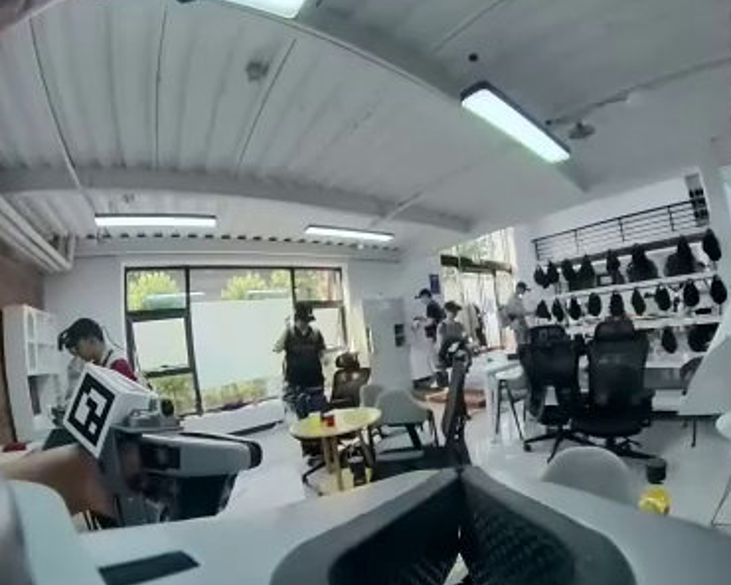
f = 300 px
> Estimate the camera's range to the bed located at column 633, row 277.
no bed in this image
